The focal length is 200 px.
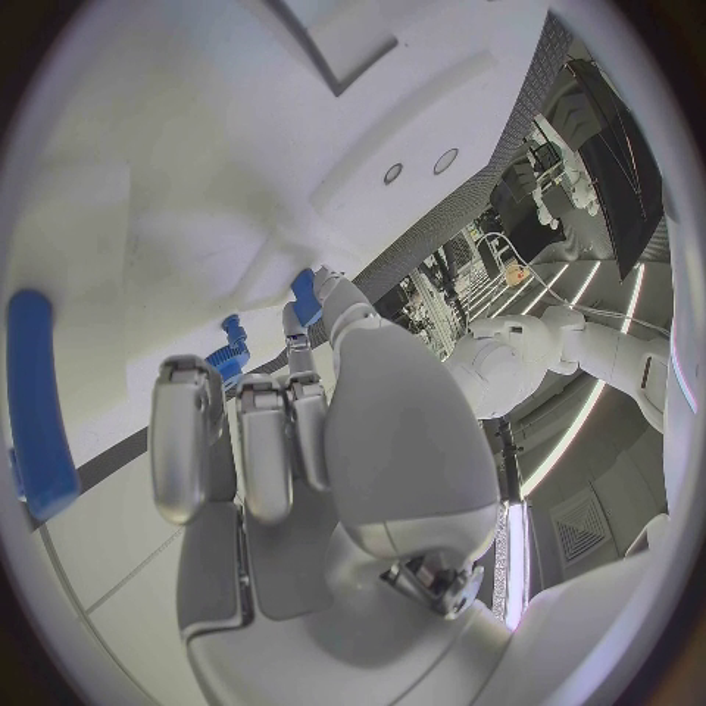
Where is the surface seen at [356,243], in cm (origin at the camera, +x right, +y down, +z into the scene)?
(0.8, -7.3, 15.7)

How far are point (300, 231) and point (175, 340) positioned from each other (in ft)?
0.298

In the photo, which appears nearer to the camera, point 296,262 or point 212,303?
point 212,303

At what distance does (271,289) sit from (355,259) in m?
0.092

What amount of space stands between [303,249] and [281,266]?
0.016 metres

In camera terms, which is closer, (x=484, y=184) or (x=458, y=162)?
(x=458, y=162)

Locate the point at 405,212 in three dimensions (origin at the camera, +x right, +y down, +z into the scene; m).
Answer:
(0.053, -0.101, 0.158)

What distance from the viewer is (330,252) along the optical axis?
0.463 feet

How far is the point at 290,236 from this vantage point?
98mm

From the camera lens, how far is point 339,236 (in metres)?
0.129

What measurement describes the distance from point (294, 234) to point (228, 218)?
0.042 meters

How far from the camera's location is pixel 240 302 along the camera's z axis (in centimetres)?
11.9

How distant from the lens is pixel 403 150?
0.269ft

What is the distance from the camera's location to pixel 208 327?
0.371 feet

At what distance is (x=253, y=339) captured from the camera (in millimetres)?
193

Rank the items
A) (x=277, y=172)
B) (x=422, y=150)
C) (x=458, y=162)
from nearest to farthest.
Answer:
1. (x=277, y=172)
2. (x=422, y=150)
3. (x=458, y=162)

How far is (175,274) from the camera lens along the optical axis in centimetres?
6.2

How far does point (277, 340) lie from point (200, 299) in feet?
0.578

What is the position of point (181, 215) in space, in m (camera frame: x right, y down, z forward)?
(-0.054, -0.036, 0.046)

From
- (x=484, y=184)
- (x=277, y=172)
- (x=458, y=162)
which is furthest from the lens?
(x=484, y=184)

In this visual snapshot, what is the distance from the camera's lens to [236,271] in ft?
0.301

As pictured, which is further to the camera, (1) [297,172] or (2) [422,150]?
(2) [422,150]
